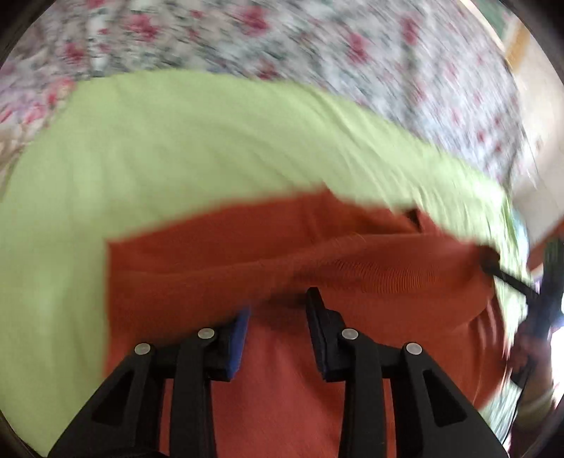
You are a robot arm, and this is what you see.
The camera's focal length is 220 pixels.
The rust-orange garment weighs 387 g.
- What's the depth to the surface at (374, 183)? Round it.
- 25 centimetres
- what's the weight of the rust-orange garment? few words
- 387 g
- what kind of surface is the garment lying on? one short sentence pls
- It's lying on a light green sheet or cloth.
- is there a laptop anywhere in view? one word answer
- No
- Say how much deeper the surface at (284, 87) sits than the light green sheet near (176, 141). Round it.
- 6 centimetres
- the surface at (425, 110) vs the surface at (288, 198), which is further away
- the surface at (425, 110)
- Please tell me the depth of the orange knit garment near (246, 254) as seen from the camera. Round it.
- 16 centimetres
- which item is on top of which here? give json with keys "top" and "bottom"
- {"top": "rust-orange garment", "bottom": "light green sheet"}
